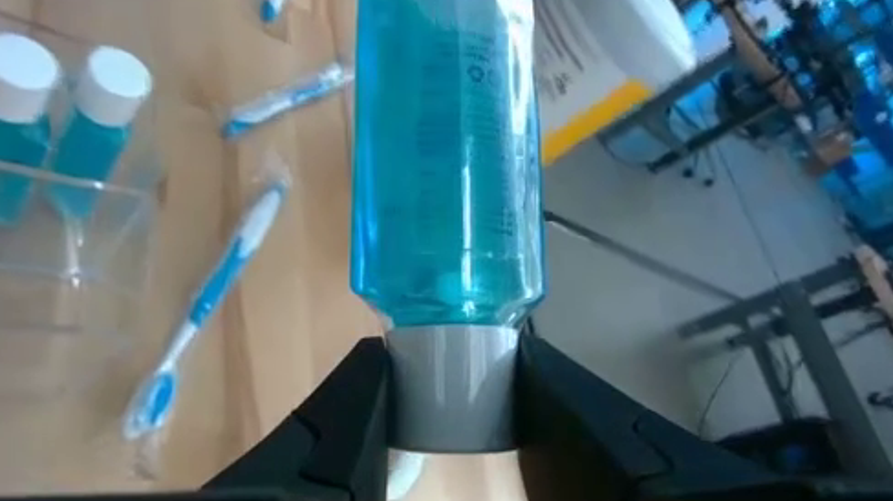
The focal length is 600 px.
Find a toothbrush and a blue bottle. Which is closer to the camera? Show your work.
Toothbrush: pixel (152, 403), depth ≈ 25.5 cm
Blue bottle: pixel (449, 245), depth ≈ 9.7 cm
Comparison: 9.7 < 25.5
Closer: blue bottle
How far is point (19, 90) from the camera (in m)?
0.195
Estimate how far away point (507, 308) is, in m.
0.098
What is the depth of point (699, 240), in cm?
349.4
